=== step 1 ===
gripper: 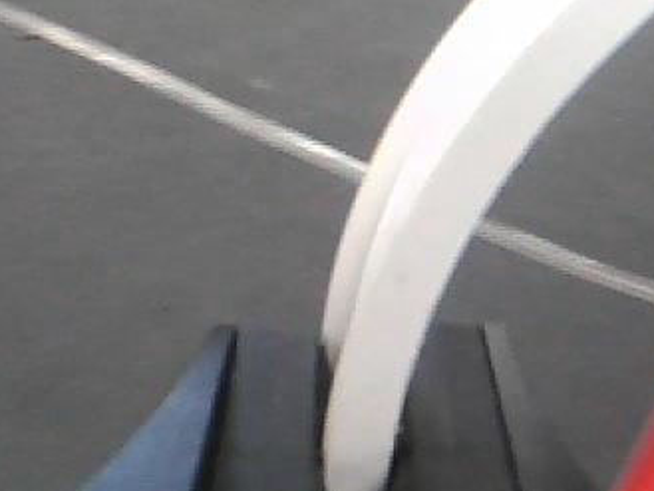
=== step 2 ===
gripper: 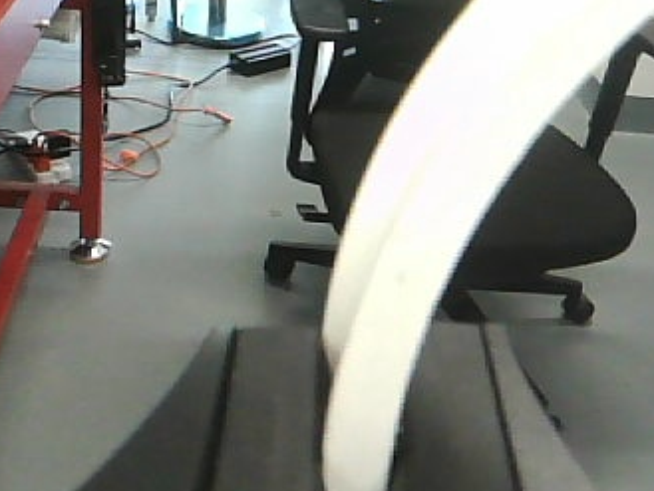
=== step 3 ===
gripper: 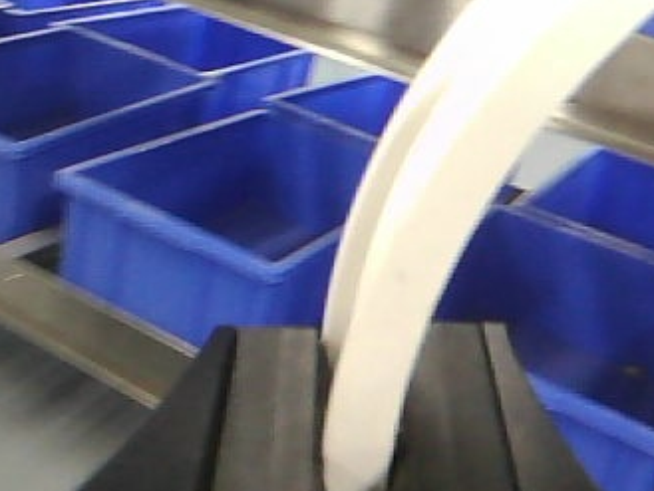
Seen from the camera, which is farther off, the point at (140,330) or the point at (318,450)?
the point at (140,330)
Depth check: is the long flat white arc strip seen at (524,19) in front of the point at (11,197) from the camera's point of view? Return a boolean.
true
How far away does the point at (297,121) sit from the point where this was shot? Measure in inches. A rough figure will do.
~65in
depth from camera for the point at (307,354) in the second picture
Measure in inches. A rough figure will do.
~4in
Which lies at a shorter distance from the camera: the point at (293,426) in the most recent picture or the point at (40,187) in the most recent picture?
the point at (293,426) in the most recent picture
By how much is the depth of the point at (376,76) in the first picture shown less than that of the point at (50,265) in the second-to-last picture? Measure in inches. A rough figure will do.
43in
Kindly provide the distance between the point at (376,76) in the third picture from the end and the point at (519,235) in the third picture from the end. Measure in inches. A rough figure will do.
~12in
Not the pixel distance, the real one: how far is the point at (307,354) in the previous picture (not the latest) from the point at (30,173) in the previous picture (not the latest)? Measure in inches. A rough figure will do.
~94in
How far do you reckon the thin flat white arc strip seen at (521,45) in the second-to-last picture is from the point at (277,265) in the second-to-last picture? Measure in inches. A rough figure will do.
~79in
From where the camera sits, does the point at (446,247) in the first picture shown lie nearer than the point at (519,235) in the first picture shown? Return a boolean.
true
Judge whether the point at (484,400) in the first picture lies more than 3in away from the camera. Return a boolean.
true
